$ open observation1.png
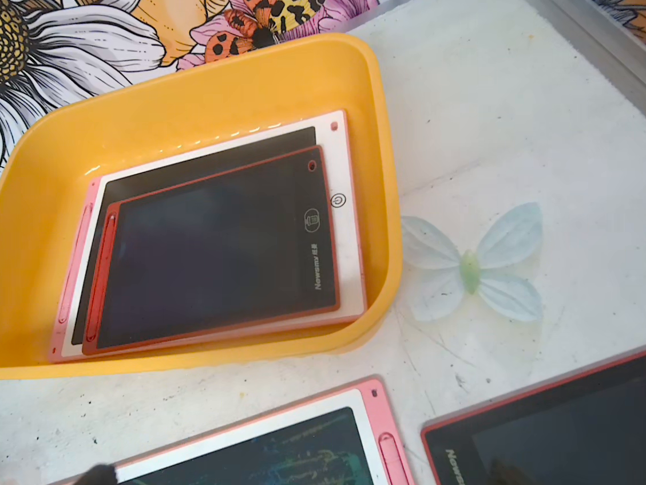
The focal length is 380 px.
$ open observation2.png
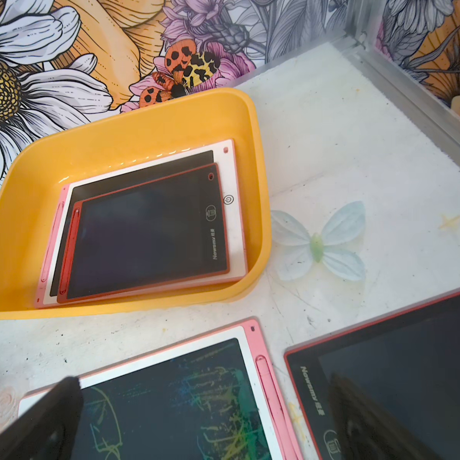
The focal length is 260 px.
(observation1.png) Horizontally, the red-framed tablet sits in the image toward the left.
